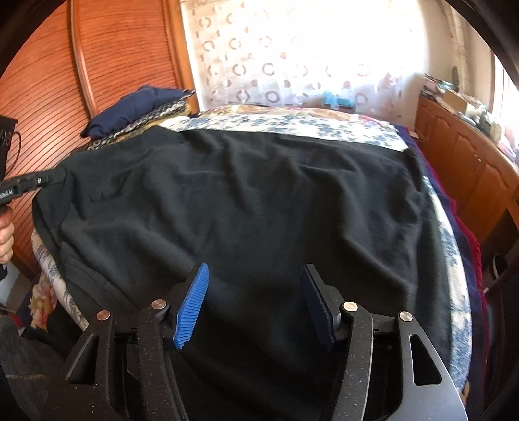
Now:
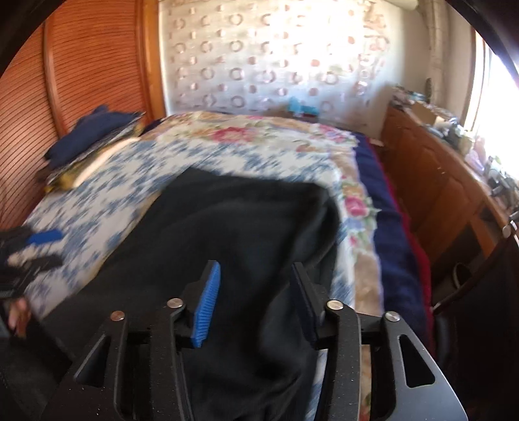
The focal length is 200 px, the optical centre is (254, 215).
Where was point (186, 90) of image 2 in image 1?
[219, 87]
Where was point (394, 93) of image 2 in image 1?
[424, 82]
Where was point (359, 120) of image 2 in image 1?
[394, 111]
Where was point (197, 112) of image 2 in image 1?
[234, 106]
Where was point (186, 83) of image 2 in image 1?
[218, 80]
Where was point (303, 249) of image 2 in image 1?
[411, 196]
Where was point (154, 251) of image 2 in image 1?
[243, 205]
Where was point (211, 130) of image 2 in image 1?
hidden
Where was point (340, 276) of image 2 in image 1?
[442, 227]
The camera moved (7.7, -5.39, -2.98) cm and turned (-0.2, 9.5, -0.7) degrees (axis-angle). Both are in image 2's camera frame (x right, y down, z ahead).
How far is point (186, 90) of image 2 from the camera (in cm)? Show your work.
Same point in image 1: (219, 87)
Lens distortion: too large to triangulate
Depth by eye ≈ 185.1 cm
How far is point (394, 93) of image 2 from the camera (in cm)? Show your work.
Same point in image 1: (424, 82)
Lens distortion: too large to triangulate
Depth by eye ≈ 133.9 cm
